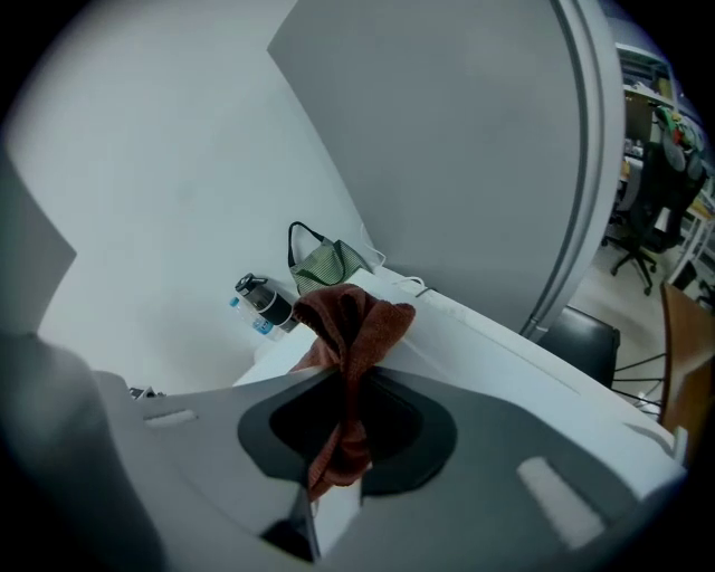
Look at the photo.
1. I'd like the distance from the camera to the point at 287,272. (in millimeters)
565
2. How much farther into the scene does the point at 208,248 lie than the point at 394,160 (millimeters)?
108
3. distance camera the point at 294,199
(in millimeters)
484
